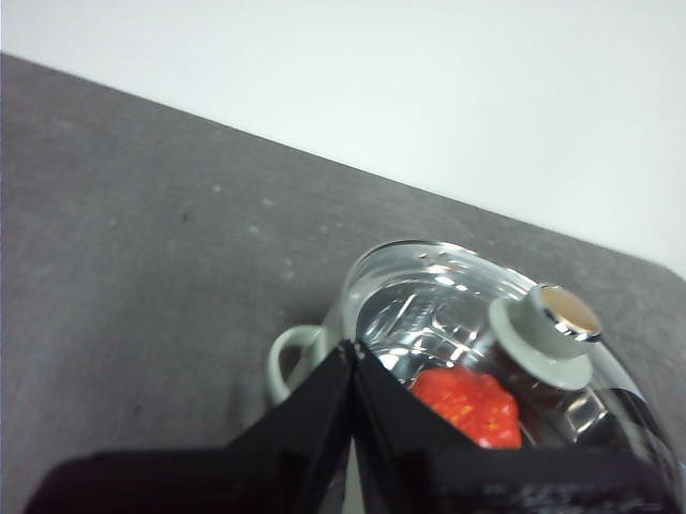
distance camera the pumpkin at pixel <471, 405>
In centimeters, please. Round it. 31 centimeters.
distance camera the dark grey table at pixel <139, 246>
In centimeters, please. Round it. 46 centimeters.
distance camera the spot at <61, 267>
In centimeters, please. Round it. 40 centimeters.
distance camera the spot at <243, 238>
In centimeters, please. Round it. 53 centimeters.
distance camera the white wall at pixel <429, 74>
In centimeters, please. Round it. 74 centimeters.
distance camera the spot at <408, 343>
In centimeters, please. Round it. 39 centimeters.
